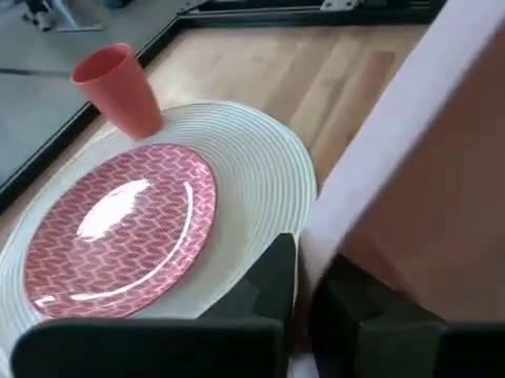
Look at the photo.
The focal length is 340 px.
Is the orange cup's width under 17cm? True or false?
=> true
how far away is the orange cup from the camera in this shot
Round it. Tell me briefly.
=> About 38cm from the camera.
